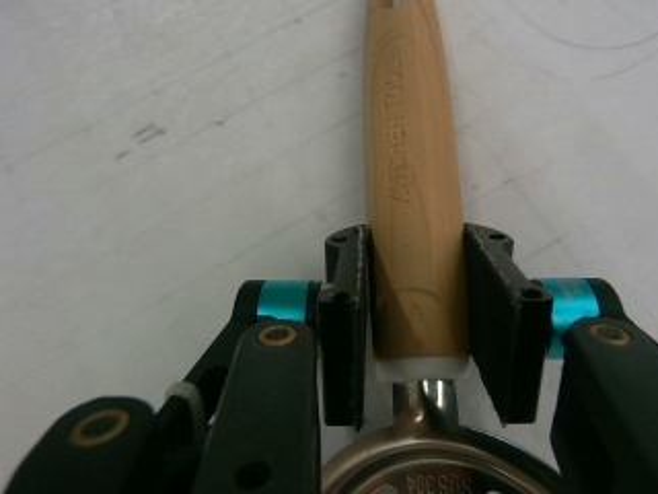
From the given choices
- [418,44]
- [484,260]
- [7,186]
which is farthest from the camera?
[7,186]

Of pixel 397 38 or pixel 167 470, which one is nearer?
pixel 167 470

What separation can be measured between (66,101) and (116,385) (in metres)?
0.085

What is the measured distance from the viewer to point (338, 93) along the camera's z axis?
0.425ft

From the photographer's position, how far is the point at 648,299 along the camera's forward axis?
104 mm

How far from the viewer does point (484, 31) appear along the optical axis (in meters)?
0.129

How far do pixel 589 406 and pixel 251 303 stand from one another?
0.057m

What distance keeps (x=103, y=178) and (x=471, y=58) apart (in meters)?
0.111

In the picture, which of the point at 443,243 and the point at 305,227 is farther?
the point at 305,227

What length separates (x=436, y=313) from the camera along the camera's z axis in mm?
85

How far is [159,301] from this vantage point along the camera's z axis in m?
0.120

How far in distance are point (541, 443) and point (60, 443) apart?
0.269ft

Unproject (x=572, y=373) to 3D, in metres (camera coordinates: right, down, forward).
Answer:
(0.037, 0.019, 0.064)

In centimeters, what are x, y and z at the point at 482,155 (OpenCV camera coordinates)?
(4.2, -2.5, 11.9)

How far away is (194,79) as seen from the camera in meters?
0.137

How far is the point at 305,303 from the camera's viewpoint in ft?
0.268

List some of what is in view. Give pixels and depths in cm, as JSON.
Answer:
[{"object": "wooden handle", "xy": [410, 175], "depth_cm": 9.2}]

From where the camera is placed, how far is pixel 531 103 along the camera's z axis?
0.121 m
